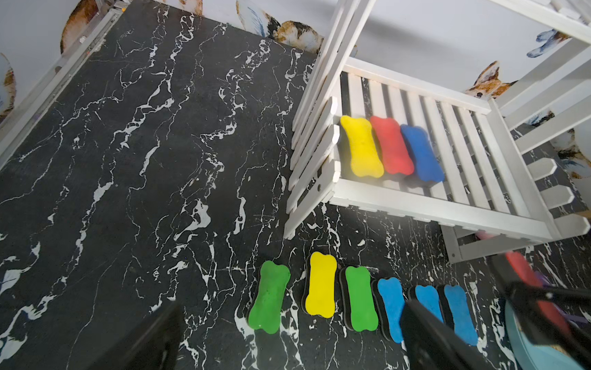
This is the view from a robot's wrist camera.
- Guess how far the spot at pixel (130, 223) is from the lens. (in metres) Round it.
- The camera is 0.29 m from the spot at pixel (130, 223).
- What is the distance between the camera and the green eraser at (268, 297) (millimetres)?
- 274 mm from the camera.
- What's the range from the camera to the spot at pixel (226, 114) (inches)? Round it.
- Maybe 16 in.
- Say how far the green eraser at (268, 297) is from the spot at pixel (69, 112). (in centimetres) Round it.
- Looks like 37 cm.
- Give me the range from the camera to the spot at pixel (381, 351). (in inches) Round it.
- Maybe 12 in.
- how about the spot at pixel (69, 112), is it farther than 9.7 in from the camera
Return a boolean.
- True
